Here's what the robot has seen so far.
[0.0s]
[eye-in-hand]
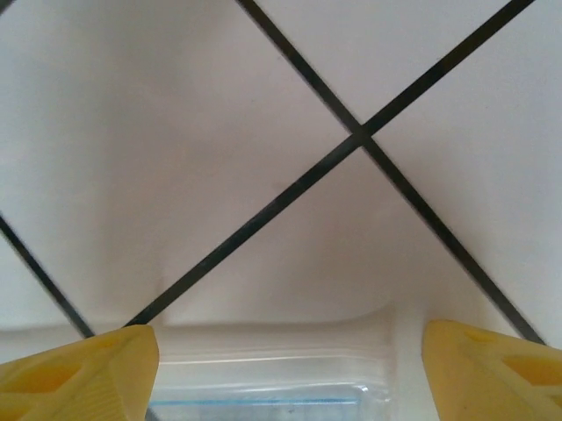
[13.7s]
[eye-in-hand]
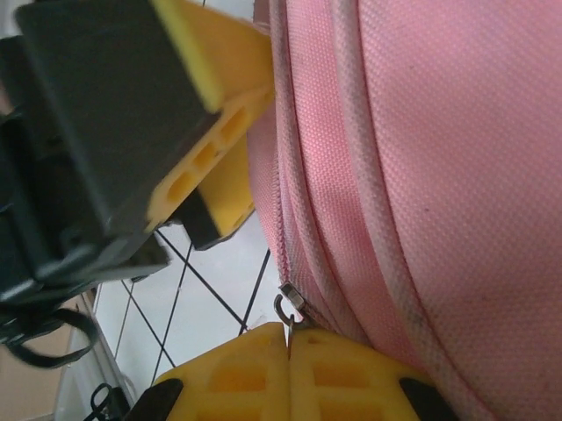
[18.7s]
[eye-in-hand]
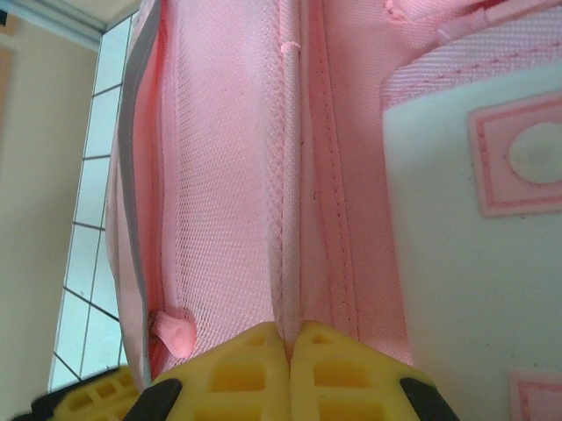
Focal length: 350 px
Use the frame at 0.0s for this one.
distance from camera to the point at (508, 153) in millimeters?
91 millimeters.
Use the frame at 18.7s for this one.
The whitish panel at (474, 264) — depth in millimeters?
81 millimeters.
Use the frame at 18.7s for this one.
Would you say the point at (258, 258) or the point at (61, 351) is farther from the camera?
The point at (61, 351).
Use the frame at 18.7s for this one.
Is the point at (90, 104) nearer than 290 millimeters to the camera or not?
No.
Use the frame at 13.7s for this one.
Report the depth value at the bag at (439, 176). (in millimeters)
63 millimeters.
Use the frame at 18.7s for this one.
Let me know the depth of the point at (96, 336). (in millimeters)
438 millimeters.
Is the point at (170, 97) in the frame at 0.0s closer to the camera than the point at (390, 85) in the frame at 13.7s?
No.
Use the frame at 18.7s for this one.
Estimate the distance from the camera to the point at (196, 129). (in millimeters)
140 millimeters.
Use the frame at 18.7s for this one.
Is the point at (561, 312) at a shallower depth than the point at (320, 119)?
Yes.
